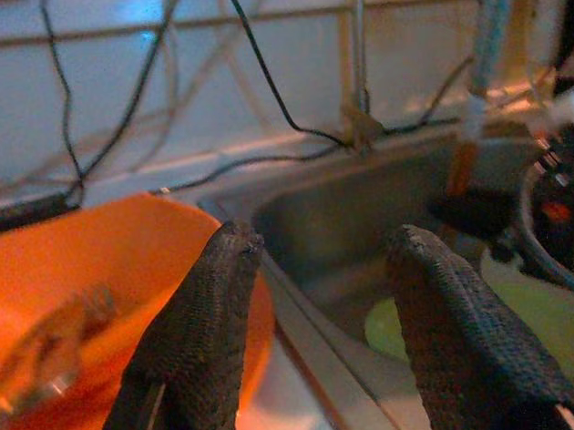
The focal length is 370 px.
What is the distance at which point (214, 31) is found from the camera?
1.476ft

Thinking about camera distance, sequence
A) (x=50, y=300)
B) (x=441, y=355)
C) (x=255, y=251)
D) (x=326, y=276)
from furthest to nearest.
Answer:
(x=326, y=276) → (x=50, y=300) → (x=255, y=251) → (x=441, y=355)

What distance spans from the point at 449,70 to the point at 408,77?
0.081 metres

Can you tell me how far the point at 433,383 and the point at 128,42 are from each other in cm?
46.7

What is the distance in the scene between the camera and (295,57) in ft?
1.664

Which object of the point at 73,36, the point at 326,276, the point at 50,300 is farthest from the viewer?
the point at 326,276

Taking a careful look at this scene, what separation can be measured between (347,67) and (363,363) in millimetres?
459

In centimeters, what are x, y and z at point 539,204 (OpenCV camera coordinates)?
(13.4, -0.6, 19.2)

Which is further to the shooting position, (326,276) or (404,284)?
(326,276)

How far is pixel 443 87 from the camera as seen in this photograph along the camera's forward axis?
24.47 inches

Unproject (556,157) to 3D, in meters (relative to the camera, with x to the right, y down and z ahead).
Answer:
(0.139, -0.030, 0.187)

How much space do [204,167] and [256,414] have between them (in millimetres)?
372

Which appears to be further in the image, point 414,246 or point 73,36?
point 73,36

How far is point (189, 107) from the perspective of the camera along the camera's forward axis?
1.566ft

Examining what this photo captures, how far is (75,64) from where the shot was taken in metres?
0.408

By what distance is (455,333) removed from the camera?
6.5 cm

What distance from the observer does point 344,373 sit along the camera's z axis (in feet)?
0.620

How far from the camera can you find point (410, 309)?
0.085 meters

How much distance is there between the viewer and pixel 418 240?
8.5 centimetres

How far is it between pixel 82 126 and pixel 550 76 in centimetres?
66.1

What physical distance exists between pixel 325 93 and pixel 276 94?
0.080 metres

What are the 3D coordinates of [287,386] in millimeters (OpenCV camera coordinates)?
(0, 91, 193)
